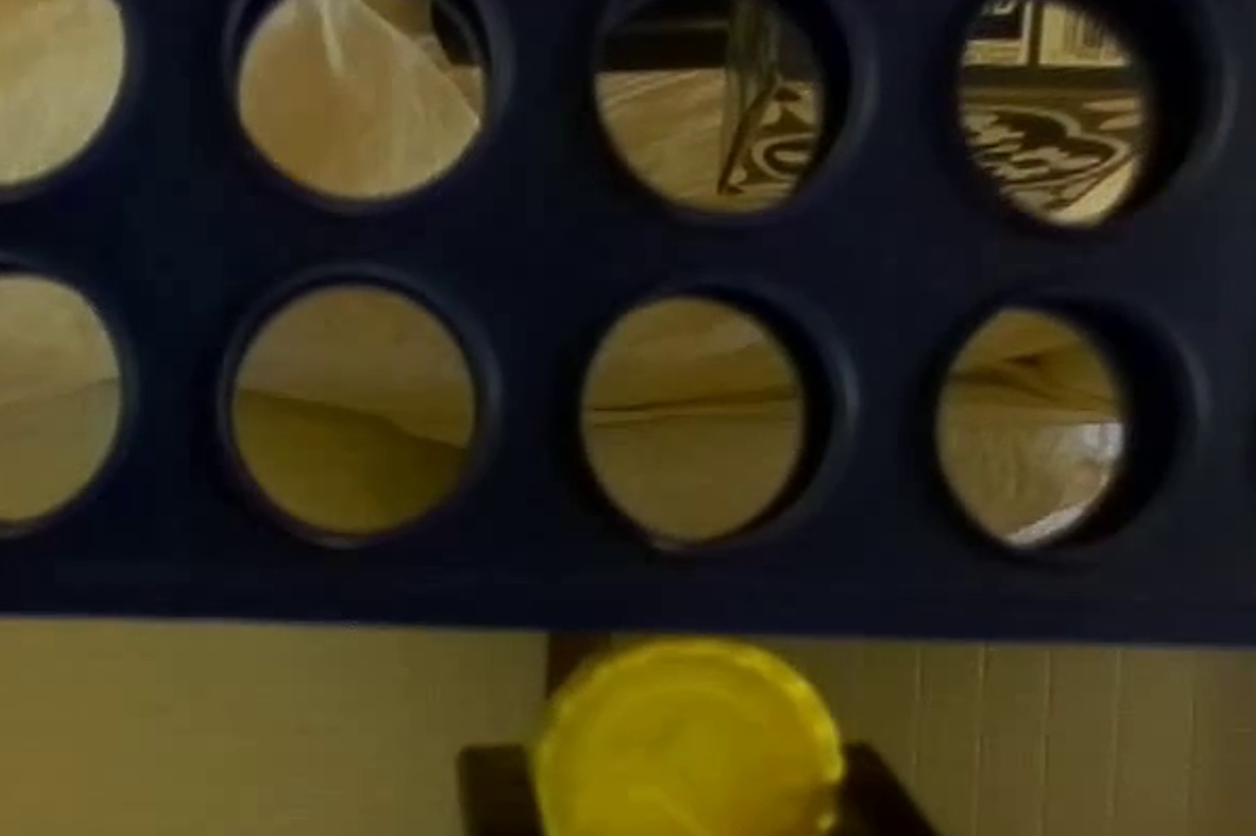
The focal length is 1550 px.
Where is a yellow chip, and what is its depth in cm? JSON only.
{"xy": [688, 757], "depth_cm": 16.1}
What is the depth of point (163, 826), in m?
1.631
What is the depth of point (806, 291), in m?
0.147
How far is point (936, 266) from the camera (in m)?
0.147
